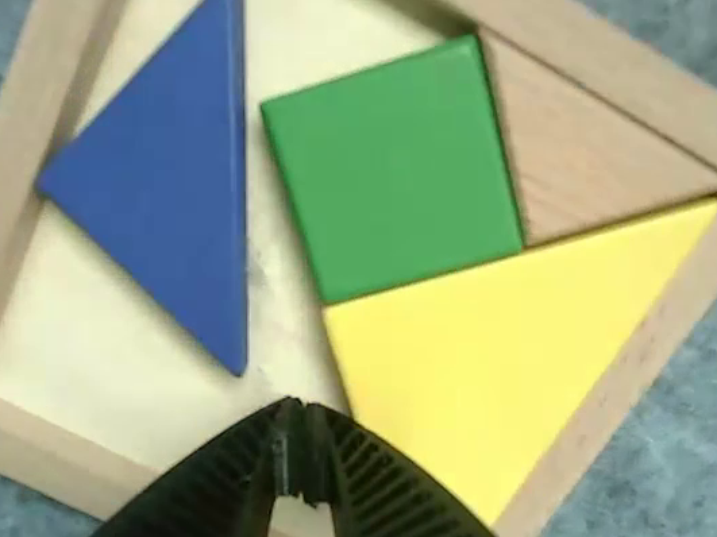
Input: the green square, width
In centimeters, please.
Output: ~4 centimetres
Input: I'd like the distance from the camera to the large blue triangle at pixel (x=164, y=199). In centimeters, please.
Output: ~10 centimetres
Input: Estimate the real-world distance between the large yellow triangle at pixel (x=489, y=367) and the plain wood-coloured triangle at pixel (x=583, y=153). In centimeters, please.
Output: ~4 centimetres
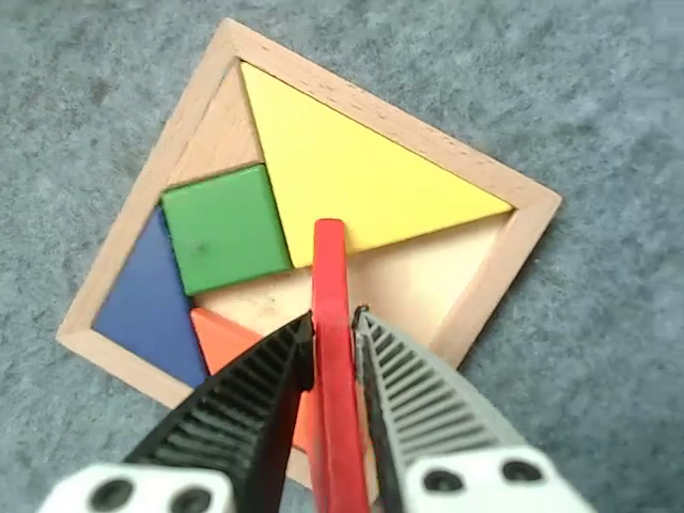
Input: I'd like the distance from the camera to the square wooden tray. In centimeters, please.
Output: ~15 centimetres
Input: Estimate the real-world distance between the green square at pixel (x=226, y=227) and the square wooden tray at pixel (x=428, y=142). In centimeters, please.
Output: ~7 centimetres
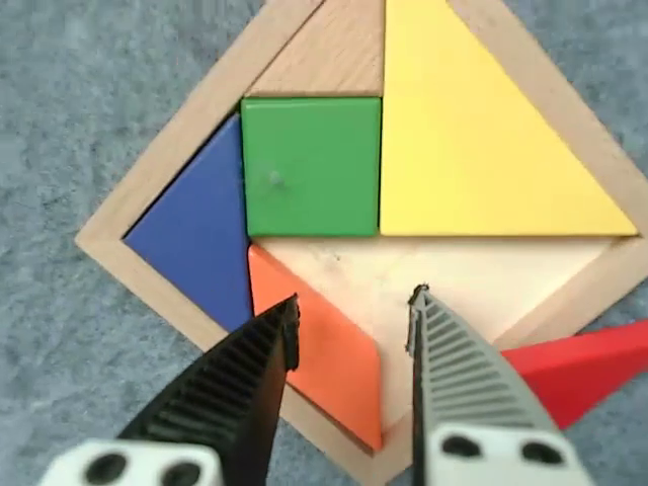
Input: I'd like the distance from the camera to the yellow triangle. In centimeters, please.
Output: ~11 centimetres
Input: Estimate the real-world distance between the green square at pixel (x=312, y=165) and the yellow triangle at pixel (x=476, y=142). In centimeters, please.
Output: ~4 centimetres
